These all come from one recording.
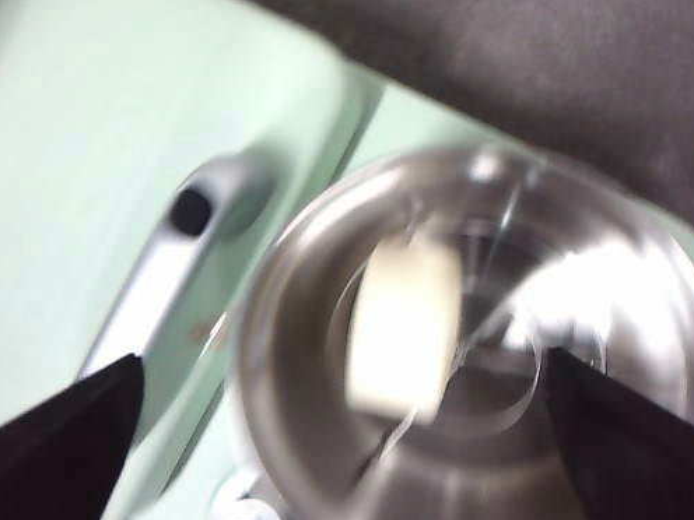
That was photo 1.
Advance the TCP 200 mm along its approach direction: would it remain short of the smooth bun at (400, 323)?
No.

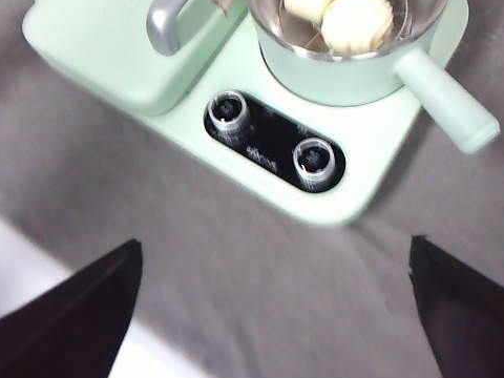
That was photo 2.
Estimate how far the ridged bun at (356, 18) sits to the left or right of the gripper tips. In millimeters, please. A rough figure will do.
Right 61 mm.

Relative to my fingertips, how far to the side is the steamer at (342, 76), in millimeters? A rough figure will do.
Right 50 mm.

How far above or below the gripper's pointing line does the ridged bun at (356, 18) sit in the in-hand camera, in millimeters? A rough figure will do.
Up 28 mm.

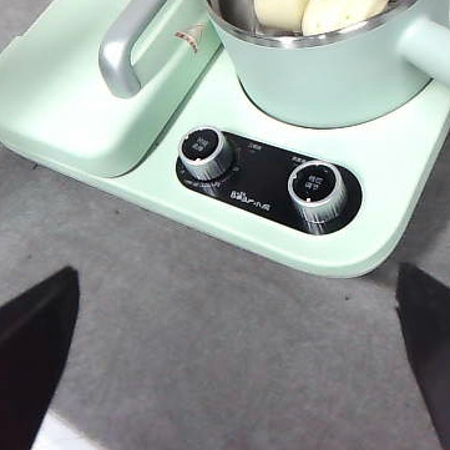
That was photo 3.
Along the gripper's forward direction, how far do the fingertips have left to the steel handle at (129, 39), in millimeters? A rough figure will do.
Roughly 281 mm.

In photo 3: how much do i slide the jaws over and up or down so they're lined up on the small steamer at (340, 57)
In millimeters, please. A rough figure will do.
Right 59 mm and up 4 mm.

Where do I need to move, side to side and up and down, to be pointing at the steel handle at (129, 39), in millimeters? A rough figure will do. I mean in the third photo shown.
Left 74 mm and up 3 mm.

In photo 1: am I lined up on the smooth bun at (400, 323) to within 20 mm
No.

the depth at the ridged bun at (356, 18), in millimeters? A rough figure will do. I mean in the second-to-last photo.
Roughly 359 mm.

